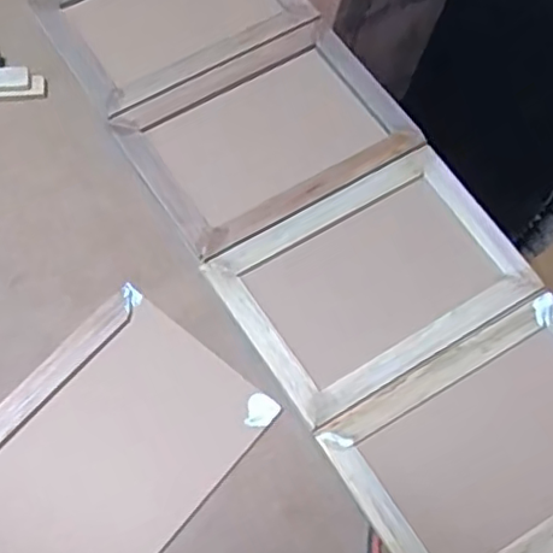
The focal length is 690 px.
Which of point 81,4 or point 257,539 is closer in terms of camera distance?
point 257,539

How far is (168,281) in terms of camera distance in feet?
2.354

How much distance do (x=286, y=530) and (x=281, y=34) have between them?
581 mm

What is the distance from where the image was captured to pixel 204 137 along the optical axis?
2.626ft

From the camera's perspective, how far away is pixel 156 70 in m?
0.826

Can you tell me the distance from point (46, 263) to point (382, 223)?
1.196 ft

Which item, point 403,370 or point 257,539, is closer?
point 257,539

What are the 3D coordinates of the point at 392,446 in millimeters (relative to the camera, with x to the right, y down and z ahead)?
(110, 162, 660)

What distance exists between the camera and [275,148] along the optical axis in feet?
2.622

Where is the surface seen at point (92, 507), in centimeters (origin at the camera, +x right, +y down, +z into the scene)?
(-17.3, 21.7, 62.3)

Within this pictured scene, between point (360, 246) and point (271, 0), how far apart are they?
342 millimetres

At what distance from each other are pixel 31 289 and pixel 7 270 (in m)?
0.034

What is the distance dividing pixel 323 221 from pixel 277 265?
7.6cm

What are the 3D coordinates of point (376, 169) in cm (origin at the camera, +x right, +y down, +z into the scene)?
(11.0, -11.7, 80.1)

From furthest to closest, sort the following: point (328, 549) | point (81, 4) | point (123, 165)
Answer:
point (81, 4)
point (123, 165)
point (328, 549)

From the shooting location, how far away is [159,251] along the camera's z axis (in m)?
0.728

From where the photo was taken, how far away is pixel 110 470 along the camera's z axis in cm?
64.0

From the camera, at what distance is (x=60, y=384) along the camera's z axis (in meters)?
0.658

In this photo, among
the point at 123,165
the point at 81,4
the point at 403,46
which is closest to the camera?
the point at 123,165

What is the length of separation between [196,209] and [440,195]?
0.269 metres

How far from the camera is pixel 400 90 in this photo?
1.109 m

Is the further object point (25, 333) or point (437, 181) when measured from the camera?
point (437, 181)

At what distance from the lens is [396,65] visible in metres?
1.074
